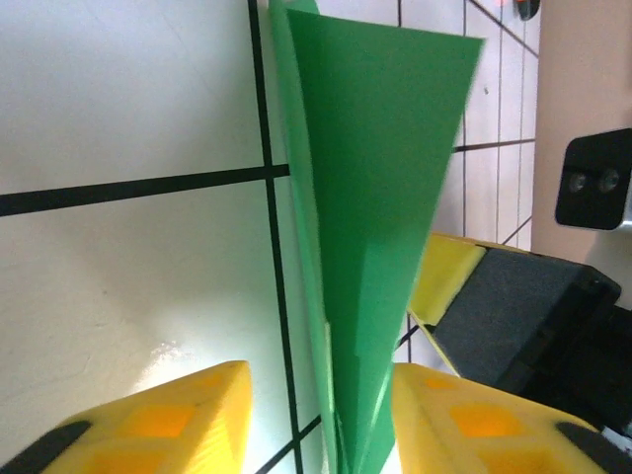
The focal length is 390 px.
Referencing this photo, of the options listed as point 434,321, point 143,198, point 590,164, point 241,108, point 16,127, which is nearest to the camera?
point 16,127

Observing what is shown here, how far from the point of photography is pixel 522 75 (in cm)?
41.3

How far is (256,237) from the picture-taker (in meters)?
0.124

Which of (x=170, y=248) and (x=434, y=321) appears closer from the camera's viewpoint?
(x=170, y=248)

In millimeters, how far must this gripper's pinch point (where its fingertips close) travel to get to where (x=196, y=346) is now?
38

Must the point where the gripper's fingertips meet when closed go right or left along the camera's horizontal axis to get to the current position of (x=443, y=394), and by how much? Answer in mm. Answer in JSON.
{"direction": "right", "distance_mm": 23}

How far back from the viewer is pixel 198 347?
0.359 ft

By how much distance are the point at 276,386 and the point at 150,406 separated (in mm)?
71

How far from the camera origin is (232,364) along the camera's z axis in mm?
88

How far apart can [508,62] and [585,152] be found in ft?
0.760

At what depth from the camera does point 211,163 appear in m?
0.108

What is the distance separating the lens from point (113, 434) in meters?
0.061

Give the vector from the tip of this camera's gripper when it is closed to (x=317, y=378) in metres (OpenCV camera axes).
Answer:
(0.000, 0.020, 0.059)

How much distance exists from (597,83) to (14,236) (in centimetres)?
62.3

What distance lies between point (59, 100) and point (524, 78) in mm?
470

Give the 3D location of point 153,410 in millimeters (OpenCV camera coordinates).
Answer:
(-29, 31, 71)

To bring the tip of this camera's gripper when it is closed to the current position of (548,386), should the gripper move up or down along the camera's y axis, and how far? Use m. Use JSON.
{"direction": "down", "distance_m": 0.020}

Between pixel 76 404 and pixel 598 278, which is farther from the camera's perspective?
pixel 598 278

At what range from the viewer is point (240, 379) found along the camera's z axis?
3.25 inches

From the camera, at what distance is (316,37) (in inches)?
4.51

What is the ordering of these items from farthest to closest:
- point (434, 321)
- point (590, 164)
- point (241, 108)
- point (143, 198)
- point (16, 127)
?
point (590, 164) > point (434, 321) > point (241, 108) > point (143, 198) > point (16, 127)

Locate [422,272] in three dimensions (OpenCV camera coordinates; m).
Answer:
(0.039, 0.012, 0.141)

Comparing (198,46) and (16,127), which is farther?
(198,46)

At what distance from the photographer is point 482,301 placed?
0.136 metres

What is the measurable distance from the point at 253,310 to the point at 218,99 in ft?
0.211

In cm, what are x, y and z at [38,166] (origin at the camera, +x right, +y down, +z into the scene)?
(-5.4, -1.4, 7.6)

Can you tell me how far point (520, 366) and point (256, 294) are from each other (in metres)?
0.099
